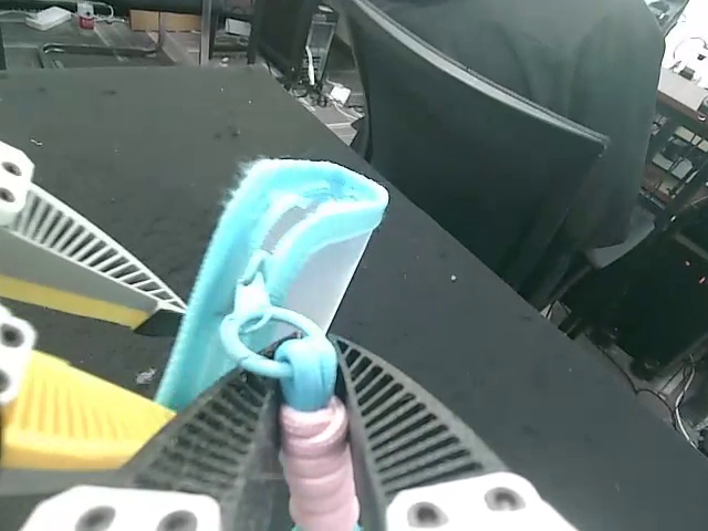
At what distance from the camera does point (89, 312) appear? Round it. Use a full sentence. Answer: Along the camera's viewing axis, point (89, 312) is 18 cm out.
Point (423, 240) to point (89, 312), how far? Round it. Use a full sentence. Answer: The estimated distance from point (89, 312) to point (423, 240) is 38 cm.
What's the distance from my viewpoint to point (538, 441)? Round it. Use a full sentence. Answer: The camera's distance to point (538, 441) comes out to 39 cm.
what depth is point (183, 91) at
Round it. Use a full sentence. Answer: Point (183, 91) sits 58 cm from the camera.
Between point (396, 471) and point (528, 422), how far is it? Round it. Use a full sentence. Answer: The distance of point (528, 422) from point (396, 471) is about 35 cm.
Report the depth value at point (396, 471). Round it. Use a full sentence. Answer: The z-distance from the camera to point (396, 471) is 9 cm.
